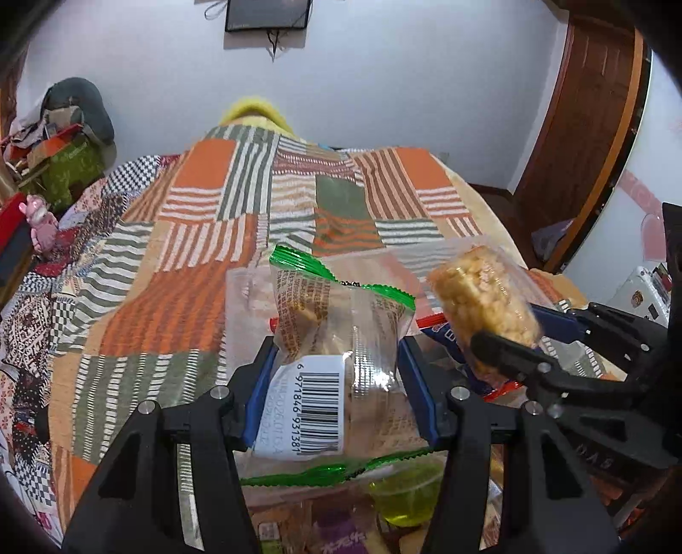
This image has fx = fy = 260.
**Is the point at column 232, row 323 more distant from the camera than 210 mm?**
No.

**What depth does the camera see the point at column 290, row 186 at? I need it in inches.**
Maybe 17.8 in.

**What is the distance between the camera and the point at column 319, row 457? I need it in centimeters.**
The depth is 6.7 cm.

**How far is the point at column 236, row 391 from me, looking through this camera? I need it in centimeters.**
7.6 cm.

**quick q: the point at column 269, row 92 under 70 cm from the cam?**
No.

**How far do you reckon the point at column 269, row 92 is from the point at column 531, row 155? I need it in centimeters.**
Estimated: 199.8 cm.

